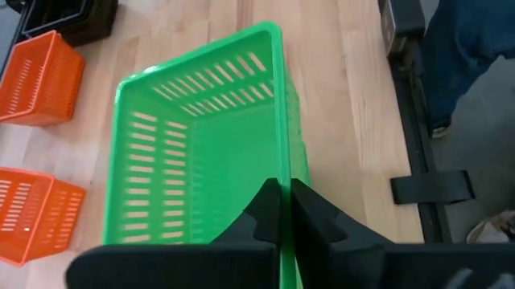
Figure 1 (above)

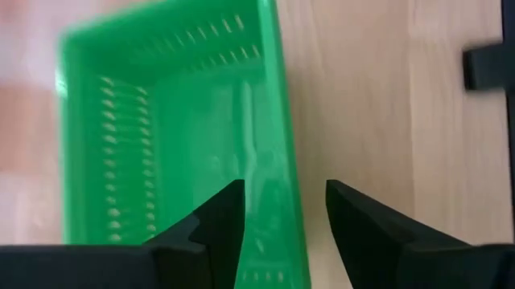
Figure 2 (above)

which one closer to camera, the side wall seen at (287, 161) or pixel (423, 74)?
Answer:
the side wall seen at (287, 161)
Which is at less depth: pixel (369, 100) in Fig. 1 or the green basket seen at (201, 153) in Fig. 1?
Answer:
the green basket seen at (201, 153) in Fig. 1
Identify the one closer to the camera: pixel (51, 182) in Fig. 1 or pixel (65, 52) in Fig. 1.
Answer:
pixel (51, 182) in Fig. 1
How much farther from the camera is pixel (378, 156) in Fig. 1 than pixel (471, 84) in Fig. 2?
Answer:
12.1 centimetres
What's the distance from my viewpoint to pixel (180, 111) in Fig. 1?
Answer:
around 18.4 centimetres
